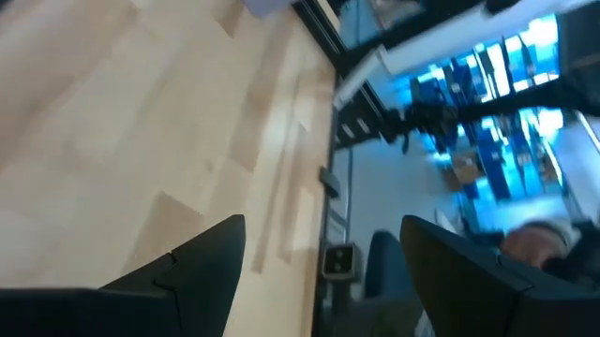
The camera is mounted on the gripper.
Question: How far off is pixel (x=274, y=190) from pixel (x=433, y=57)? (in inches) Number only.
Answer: 182.9

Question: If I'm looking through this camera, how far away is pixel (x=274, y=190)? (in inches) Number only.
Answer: 14.6

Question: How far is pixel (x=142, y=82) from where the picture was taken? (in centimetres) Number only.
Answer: 26.1

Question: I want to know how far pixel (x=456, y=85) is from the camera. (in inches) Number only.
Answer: 172.0

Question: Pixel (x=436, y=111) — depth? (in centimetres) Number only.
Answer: 72.4

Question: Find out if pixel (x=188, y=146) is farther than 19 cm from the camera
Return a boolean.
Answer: true

